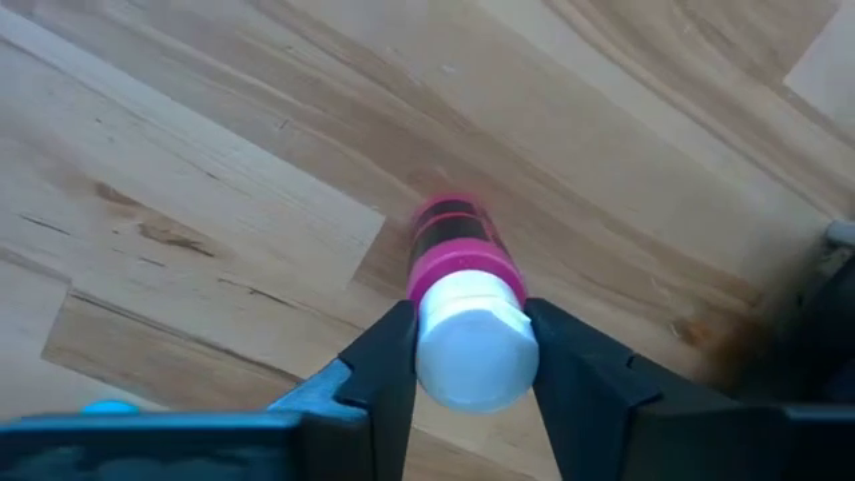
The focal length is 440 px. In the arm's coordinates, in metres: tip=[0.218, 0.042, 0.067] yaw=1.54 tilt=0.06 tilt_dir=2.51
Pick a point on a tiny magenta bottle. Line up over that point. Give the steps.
Tiny magenta bottle: pixel (448, 247)
Spot straight below the gripper: (478, 313)
Offset right in the picture ≈ -0.007 m
Offset up in the picture ≈ 0.014 m
Picture right, in the arm's axes = (cos(yaw), sin(yaw)) = (cos(1.54), sin(1.54)) = (0.031, 1.000)
Picture up, in the arm's axes = (-sin(yaw), cos(yaw)) = (-1.000, 0.031)
Move = offset right * picture right + offset up * picture up = -0.007 * (0.031, 1.000) + 0.014 * (-1.000, 0.031) = (-0.014, -0.007) m
Target = tip + move = (0.218, 0.042) + (-0.014, -0.007) = (0.204, 0.035) m
Length of the move = sqrt((-0.014)^2 + (-0.007)^2) = 0.016 m
Already lined up (within 0.02 m)? 0.016 < 0.02, so yes
